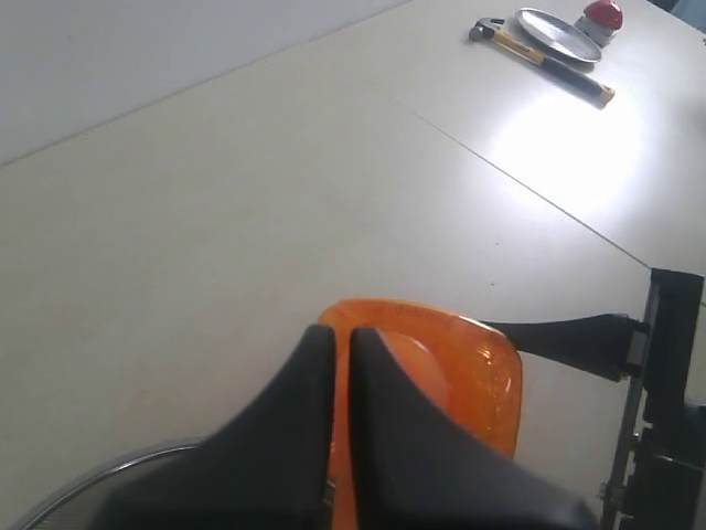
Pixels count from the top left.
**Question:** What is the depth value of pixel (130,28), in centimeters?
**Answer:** 46.8 centimeters

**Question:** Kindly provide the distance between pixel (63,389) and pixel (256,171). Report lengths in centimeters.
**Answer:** 26.4 centimeters

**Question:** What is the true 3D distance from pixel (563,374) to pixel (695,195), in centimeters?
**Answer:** 45.6 centimeters

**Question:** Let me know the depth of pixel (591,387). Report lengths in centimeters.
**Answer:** 48.1 centimeters

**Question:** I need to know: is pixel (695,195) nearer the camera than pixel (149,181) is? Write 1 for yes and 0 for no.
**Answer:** 0

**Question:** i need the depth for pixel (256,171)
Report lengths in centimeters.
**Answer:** 53.7 centimeters

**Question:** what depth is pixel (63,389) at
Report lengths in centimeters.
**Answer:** 34.9 centimeters

